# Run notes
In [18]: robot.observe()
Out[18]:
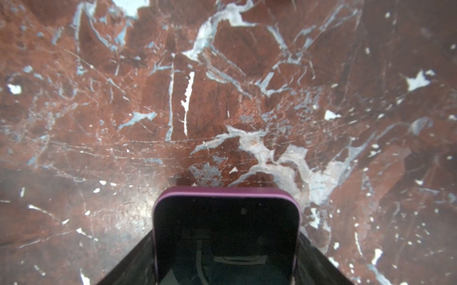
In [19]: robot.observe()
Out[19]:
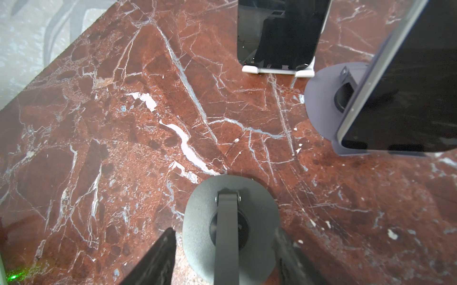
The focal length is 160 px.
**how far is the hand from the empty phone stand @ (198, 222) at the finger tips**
The fingertips are 0.05 m from the empty phone stand @ (198, 222).

